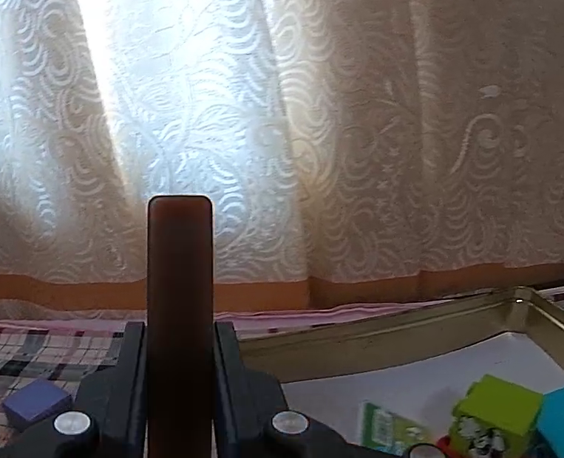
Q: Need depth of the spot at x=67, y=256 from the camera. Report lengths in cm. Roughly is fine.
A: It's about 38 centimetres away.
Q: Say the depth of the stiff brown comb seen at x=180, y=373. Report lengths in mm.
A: Close to 99 millimetres.
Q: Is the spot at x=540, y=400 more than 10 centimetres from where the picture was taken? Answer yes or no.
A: Yes.
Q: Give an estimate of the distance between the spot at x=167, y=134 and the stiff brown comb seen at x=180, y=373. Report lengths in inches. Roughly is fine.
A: Somewhere around 11 inches.
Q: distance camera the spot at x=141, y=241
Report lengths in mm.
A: Around 389 millimetres.
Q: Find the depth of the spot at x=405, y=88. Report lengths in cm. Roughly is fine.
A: The camera is 35 centimetres from the spot at x=405, y=88.
